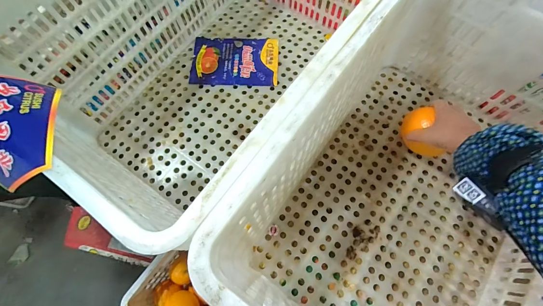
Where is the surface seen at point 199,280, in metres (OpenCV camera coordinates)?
(-0.058, 0.103, 0.217)

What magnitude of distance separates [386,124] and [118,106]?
0.604 meters

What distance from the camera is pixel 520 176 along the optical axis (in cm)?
30.4

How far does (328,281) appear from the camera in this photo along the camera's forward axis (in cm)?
48.6

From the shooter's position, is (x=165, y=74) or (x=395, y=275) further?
(x=165, y=74)

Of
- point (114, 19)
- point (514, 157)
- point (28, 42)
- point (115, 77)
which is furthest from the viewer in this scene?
point (115, 77)

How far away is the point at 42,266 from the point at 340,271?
57.68 inches

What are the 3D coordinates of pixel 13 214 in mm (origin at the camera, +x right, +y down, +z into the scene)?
(-1232, 292, 1281)

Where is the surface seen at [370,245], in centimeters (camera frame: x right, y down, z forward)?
(18.8, 17.7, 51.2)

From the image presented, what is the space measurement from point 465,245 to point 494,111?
31.2 centimetres

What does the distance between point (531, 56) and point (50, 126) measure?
73.9cm

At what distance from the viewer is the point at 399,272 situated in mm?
496

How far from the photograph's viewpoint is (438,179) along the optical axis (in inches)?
22.04

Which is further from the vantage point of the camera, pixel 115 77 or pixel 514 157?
pixel 115 77

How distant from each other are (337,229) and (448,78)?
1.406ft

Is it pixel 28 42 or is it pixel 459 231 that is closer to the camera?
pixel 28 42

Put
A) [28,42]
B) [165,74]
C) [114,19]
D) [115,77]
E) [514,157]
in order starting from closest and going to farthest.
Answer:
[514,157] < [28,42] < [114,19] < [115,77] < [165,74]

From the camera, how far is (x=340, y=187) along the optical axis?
1.815ft

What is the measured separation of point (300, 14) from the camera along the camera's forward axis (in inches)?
27.92

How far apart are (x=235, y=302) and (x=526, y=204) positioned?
29.4 cm

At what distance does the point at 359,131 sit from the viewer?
599mm

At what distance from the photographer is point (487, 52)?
519 mm

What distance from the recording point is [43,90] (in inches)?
12.50
